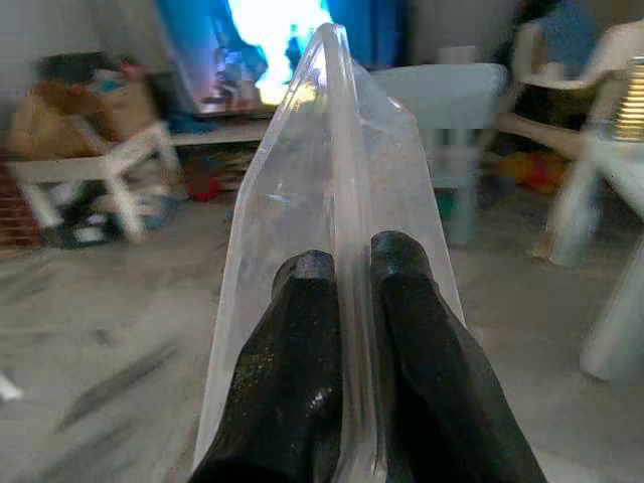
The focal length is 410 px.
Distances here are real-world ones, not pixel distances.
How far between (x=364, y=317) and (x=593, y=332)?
4.090 ft

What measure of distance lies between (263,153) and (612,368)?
1099mm

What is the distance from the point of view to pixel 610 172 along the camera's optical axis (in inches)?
38.48

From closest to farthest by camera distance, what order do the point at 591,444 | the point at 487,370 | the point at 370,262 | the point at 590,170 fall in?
the point at 487,370 → the point at 370,262 → the point at 591,444 → the point at 590,170

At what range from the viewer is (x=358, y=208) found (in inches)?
3.92

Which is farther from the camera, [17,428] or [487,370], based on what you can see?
[17,428]

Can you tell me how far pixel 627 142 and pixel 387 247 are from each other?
3.943 ft

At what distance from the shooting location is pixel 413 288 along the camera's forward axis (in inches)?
2.89

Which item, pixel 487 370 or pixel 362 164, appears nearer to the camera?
pixel 487 370

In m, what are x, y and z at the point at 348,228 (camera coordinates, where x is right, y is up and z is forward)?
(0.006, 0.002, 0.096)

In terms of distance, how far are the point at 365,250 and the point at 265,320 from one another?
32 mm

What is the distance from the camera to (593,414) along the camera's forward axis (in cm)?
91.0

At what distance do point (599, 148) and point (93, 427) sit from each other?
146.0cm

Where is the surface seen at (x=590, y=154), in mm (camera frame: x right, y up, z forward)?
(735, 226, 1110)

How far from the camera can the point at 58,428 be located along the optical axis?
1.021 metres

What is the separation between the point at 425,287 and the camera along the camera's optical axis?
0.074 meters

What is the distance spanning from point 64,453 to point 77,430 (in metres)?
0.056

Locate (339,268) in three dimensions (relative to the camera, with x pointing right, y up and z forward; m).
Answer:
(0.004, -0.007, 0.089)

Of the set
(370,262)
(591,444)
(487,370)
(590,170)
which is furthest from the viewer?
(590,170)

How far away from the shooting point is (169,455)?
0.930 meters

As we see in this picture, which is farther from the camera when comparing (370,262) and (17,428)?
(17,428)

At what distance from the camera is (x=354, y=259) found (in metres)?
0.091

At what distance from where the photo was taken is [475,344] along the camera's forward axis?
66mm
